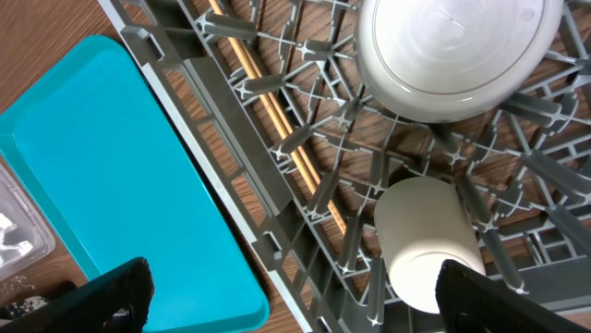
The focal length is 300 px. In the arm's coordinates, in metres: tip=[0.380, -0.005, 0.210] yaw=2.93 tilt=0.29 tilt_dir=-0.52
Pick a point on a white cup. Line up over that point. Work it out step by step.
White cup: at (426, 232)
Going straight down, the gripper lands at: (355, 131)
Offset right in the image ≈ 0.056 m
Offset up in the image ≈ -0.037 m
Image right, in the arm's axes = (cos(yaw), sin(yaw)) = (cos(2.93), sin(2.93)) = (-0.978, 0.210)
Image up, in the arm's axes = (-sin(yaw), cos(yaw)) = (-0.210, -0.978)
Move = offset right × image right + offset up × image up = 0.056 × (-0.978, 0.210) + (-0.037) × (-0.210, -0.978) = (-0.047, 0.048) m
Target = tip + move = (0.380, -0.005) + (-0.047, 0.048) = (0.333, 0.043) m
Distance to move = √((-0.047)² + 0.048²) = 0.067 m
Lined up before moving (within 0.02 m)? 0.067 ≥ 0.02, so no
